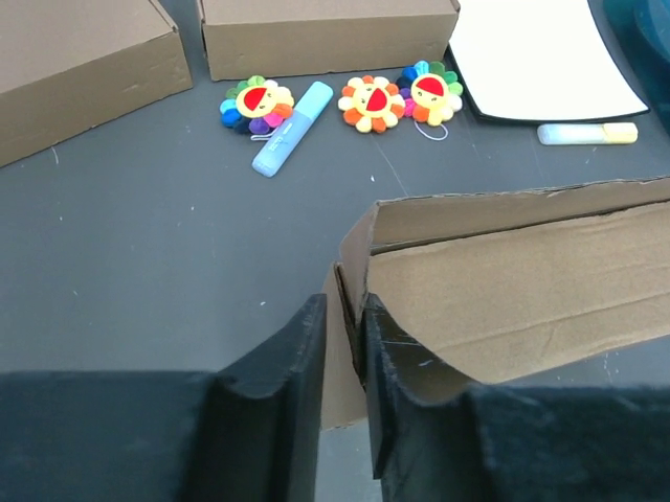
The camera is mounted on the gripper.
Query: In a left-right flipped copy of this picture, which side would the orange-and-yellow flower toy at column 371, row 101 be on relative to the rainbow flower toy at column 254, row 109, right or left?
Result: left
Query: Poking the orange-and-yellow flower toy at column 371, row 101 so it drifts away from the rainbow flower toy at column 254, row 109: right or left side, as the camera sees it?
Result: left
